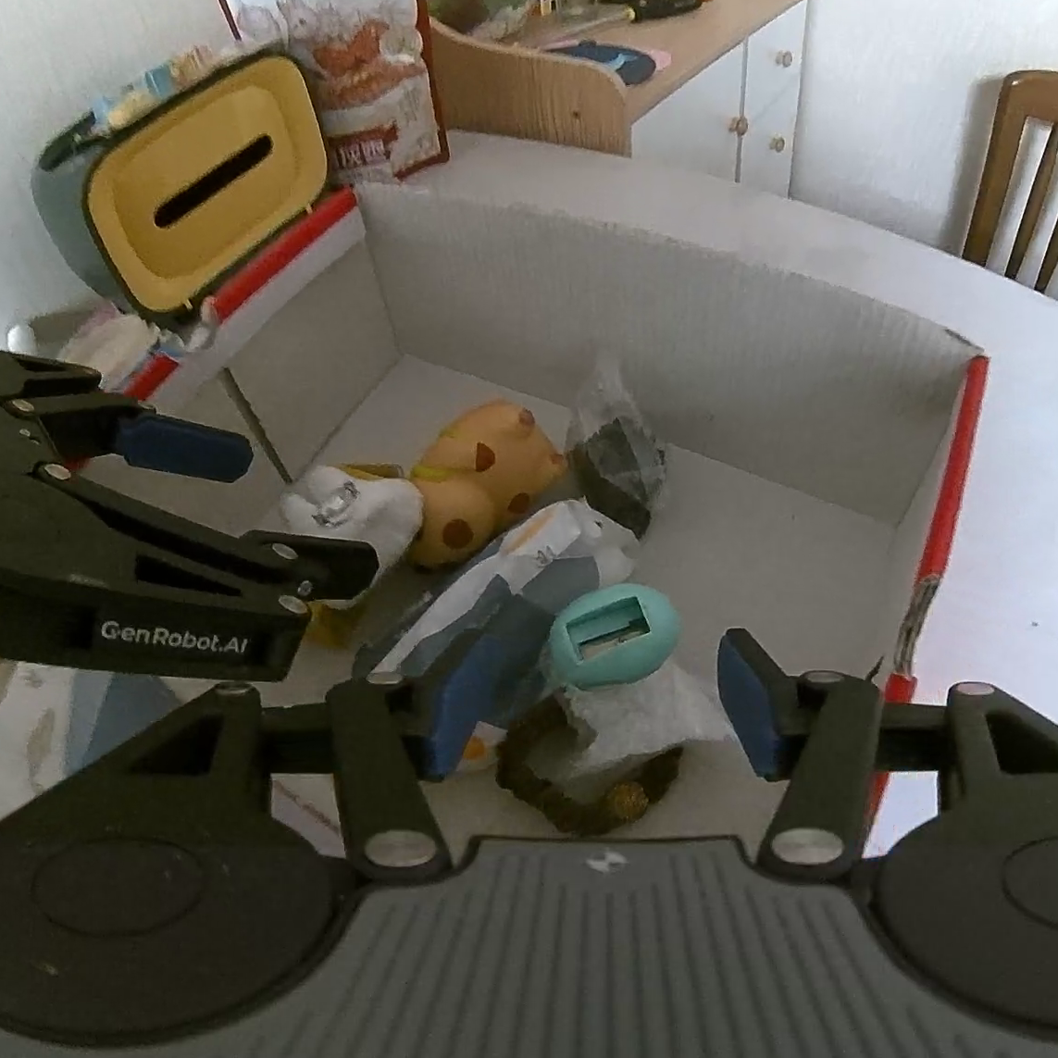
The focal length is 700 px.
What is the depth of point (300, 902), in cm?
4.6
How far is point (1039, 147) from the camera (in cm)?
71.4
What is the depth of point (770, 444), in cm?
28.5
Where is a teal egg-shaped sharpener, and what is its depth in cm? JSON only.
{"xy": [612, 635], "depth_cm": 20.2}
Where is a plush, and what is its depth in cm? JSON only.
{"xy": [354, 510], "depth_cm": 23.7}
